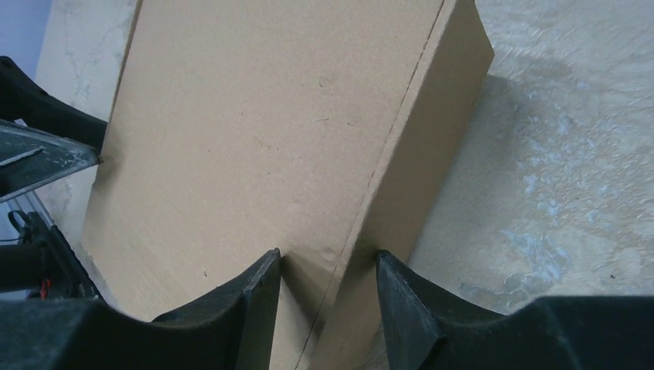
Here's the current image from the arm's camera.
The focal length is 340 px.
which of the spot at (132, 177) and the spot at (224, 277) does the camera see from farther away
It would be the spot at (132, 177).
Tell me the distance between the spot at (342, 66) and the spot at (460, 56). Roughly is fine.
Best guess: 49 millimetres.
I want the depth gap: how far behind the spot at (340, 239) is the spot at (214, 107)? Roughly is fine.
Around 55 millimetres deeper.
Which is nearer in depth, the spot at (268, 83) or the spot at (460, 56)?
That's the spot at (460, 56).
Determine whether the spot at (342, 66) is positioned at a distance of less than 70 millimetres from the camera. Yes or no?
no
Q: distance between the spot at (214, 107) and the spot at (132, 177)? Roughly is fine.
That's roughly 104 millimetres.
